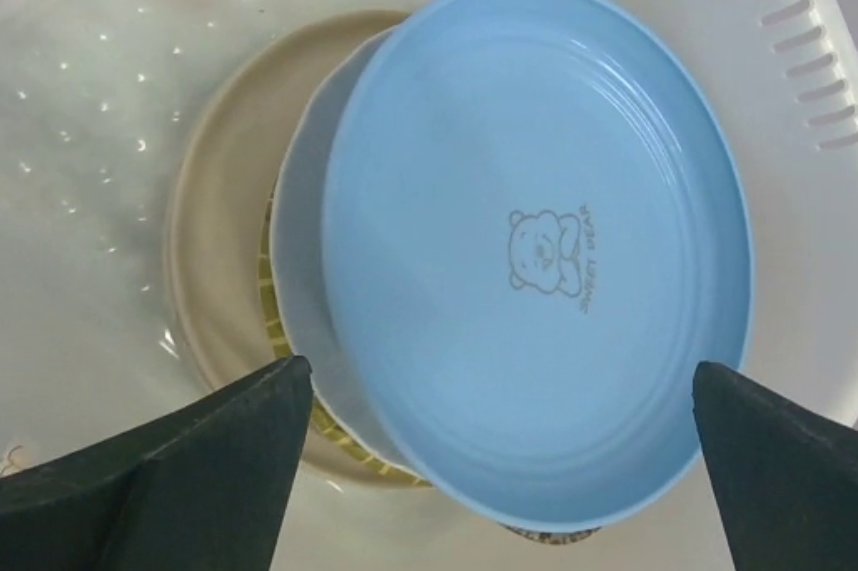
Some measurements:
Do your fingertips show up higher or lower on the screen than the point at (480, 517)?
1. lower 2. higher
2
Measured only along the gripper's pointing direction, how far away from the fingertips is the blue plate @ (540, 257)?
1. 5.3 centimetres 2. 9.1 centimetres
2
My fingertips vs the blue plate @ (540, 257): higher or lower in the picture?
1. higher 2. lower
2
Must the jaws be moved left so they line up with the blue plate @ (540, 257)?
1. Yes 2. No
2
